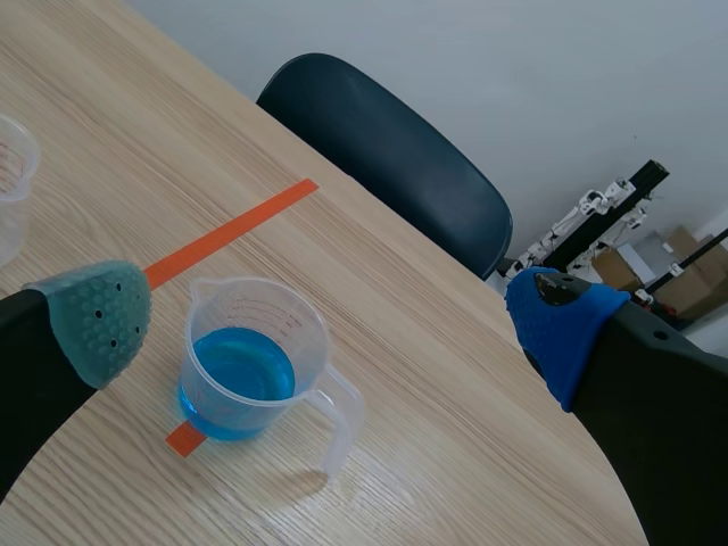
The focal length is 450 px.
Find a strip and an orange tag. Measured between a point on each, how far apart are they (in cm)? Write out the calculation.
Strip: pixel (190, 255), depth ≈ 39.9 cm
Orange tag: pixel (185, 438), depth ≈ 30.0 cm
Gap across the image ≈ 13.3 cm
Depth gap = 39.9 - 30.0 = 9.9 cm
Straight-line distance = √(gap across the image² + depth gap²) = √(13.3² + 9.9²) = 16.6 cm
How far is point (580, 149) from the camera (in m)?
1.56
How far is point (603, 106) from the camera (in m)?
1.43
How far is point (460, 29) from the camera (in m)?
1.16
